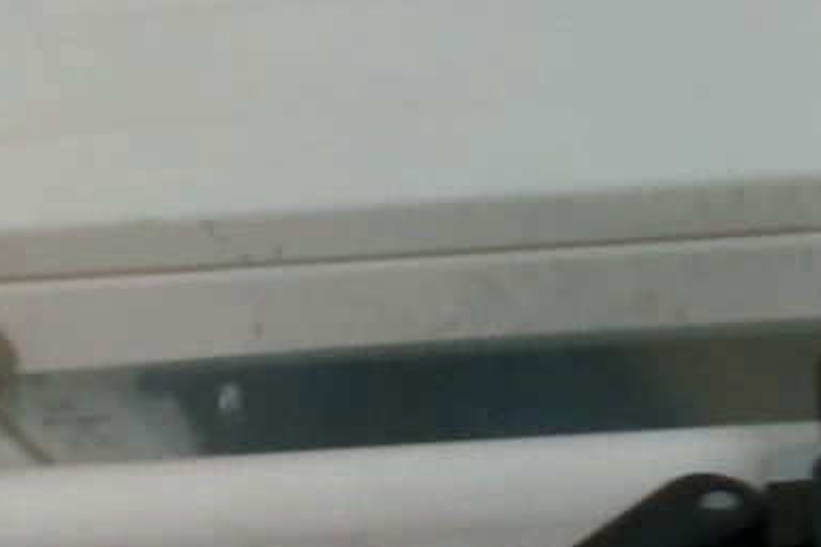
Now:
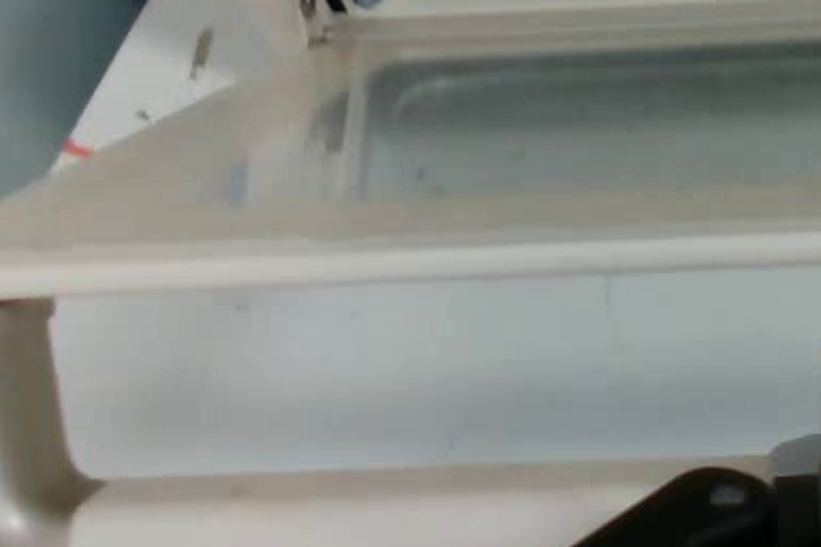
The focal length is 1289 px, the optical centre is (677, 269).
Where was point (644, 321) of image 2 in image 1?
out of view
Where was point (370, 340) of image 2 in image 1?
out of view
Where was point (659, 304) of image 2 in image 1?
out of view
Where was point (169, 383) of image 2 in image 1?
out of view
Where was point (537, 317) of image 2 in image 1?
out of view
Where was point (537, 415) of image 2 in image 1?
out of view
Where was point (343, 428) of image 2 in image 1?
out of view
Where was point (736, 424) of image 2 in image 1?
out of view
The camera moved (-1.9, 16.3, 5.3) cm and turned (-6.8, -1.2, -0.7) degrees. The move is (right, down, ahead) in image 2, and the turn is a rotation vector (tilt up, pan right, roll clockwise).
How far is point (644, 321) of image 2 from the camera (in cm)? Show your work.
Match in image 1: out of view, so can't triangulate
Depth by eye ≈ 43.4 cm
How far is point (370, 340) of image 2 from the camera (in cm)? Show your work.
Match in image 1: out of view, so can't triangulate
Depth by eye ≈ 43.9 cm
